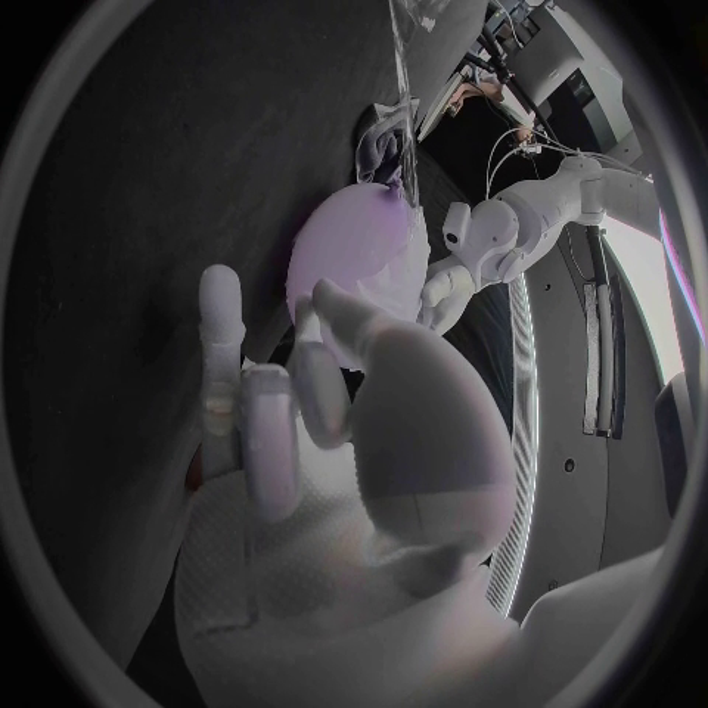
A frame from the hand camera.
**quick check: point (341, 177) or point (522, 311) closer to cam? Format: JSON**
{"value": "point (341, 177)"}

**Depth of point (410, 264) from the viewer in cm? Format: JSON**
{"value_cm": 16.3}

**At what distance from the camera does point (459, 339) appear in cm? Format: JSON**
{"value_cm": 115.9}

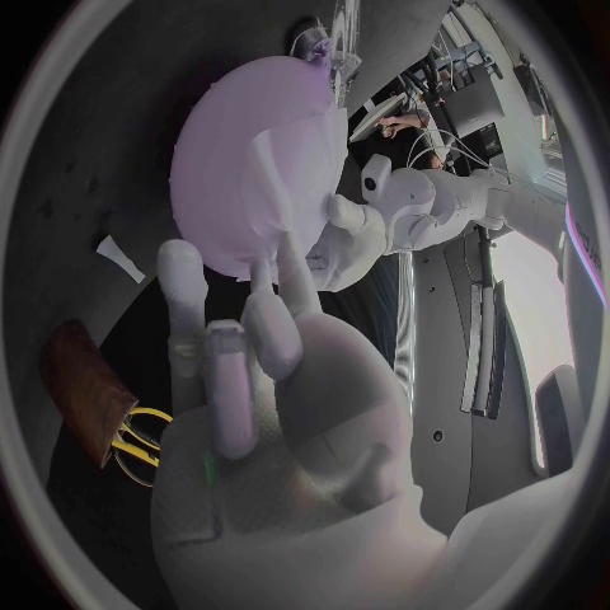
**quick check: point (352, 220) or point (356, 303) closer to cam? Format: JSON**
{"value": "point (352, 220)"}

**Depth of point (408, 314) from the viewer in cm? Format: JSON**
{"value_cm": 175.4}

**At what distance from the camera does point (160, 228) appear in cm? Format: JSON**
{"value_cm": 17.7}

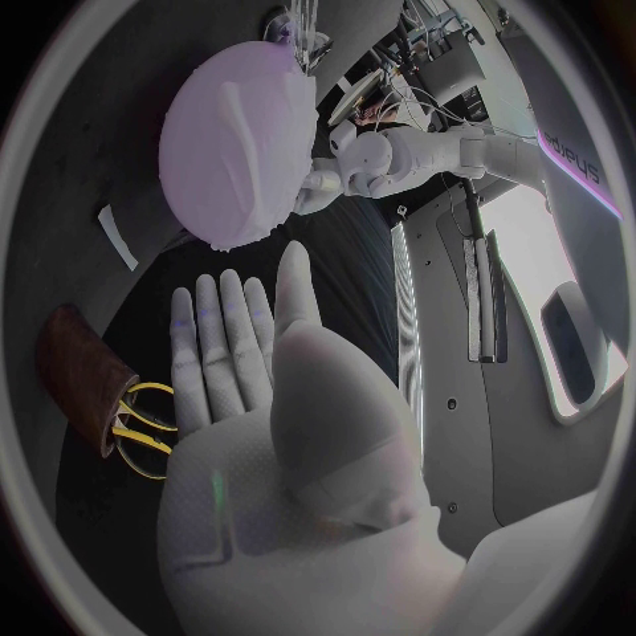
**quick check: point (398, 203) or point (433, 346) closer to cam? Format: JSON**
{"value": "point (433, 346)"}

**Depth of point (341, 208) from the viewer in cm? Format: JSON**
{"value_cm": 162.4}

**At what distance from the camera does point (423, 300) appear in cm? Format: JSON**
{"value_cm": 166.5}

